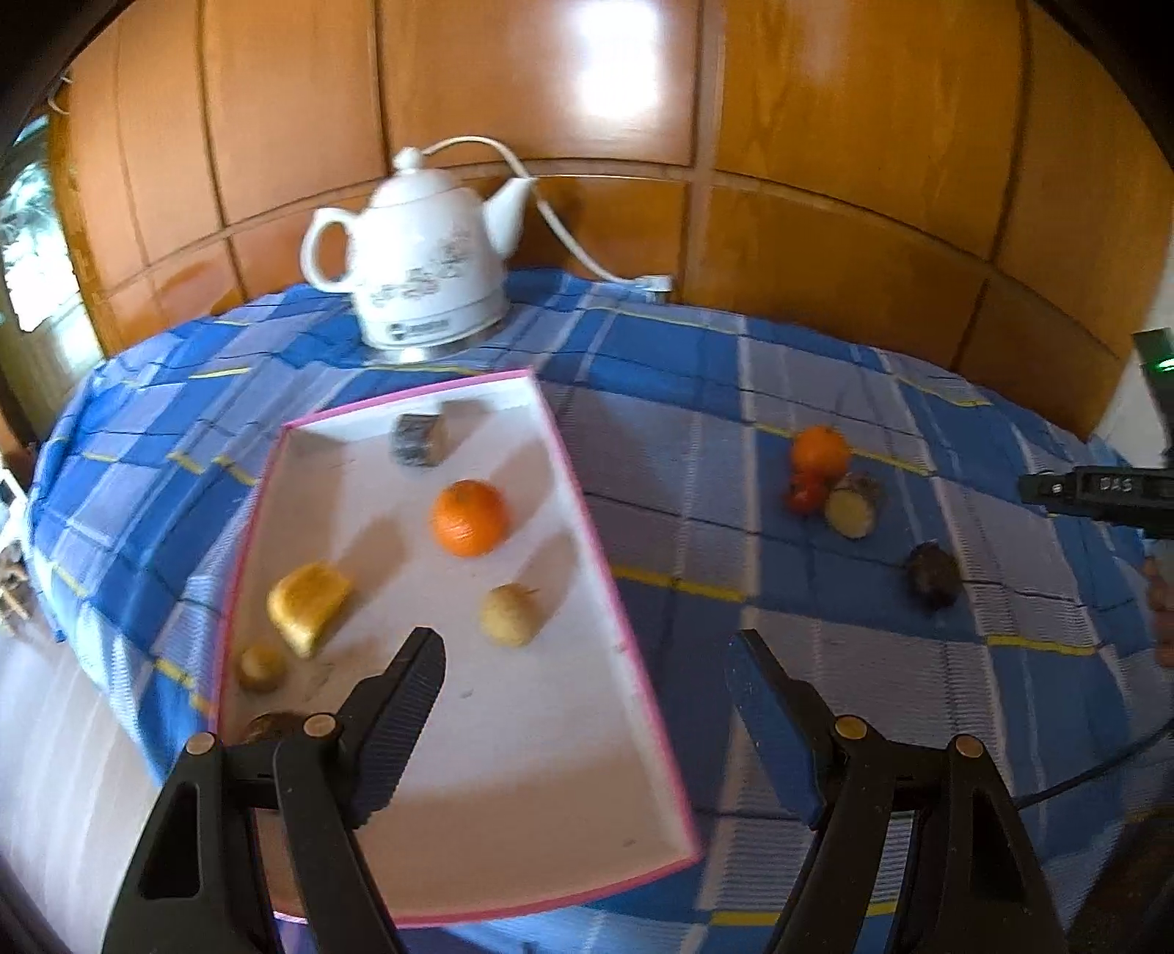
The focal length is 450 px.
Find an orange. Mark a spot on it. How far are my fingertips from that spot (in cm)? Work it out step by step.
Where the fingertips would meet: at (582, 629), depth: about 13.1 cm
Orange: at (470, 518), depth: about 21.1 cm
Forward = object depth - fingertip depth = 21.1 - 13.1 = 8.0 cm
Right of the fingertips: about -5.3 cm
Down from the fingertips: about -3.2 cm
Total distance = sqrt(forward^2 + right^2 + down^2) = sqrt(8.0^2 + (-5.3)^2 + (-3.2)^2) = 10.1 cm
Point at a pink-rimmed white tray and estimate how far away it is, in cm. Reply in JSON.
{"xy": [540, 793], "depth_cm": 15.4}
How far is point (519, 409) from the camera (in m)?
0.314
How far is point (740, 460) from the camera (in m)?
0.296
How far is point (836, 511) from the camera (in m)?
0.249
